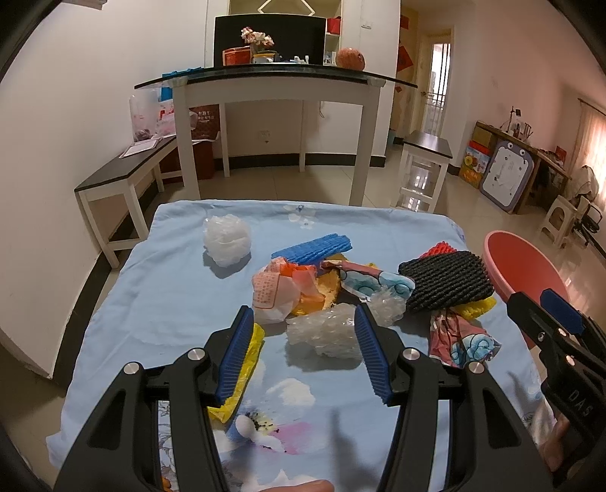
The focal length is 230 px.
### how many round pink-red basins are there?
just one

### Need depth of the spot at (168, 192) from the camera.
In this image, the depth of the spot at (168, 192) is roughly 149.0 cm.

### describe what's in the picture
A black gripper with blue finger pads reaches over a light blue cloth scattered with crumpled plastic and colorful packaging, with a dark-topped table and a living space behind it.

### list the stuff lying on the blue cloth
crumpled clear plastic, yellow wrappers, orange and white bag, blue foam-like net, black textured bundle, patterned packets

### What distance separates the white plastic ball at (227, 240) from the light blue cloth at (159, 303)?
The actual distance between the white plastic ball at (227, 240) and the light blue cloth at (159, 303) is close to 11.1 cm.

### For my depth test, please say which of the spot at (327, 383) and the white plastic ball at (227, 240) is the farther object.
Of the spot at (327, 383) and the white plastic ball at (227, 240), the more remote from the camera is the white plastic ball at (227, 240).

